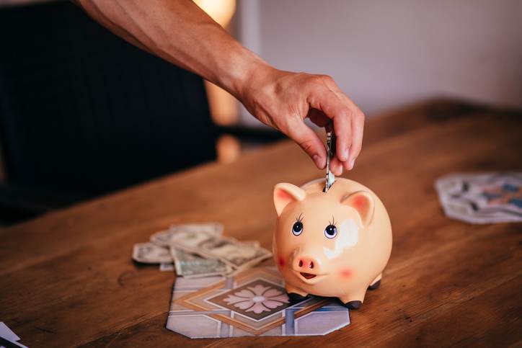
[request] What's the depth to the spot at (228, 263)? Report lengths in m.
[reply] 1.18
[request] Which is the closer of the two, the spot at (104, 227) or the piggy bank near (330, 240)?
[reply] piggy bank near (330, 240)
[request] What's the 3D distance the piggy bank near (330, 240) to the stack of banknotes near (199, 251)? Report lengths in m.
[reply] 0.25
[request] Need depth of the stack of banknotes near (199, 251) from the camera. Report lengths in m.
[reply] 1.21
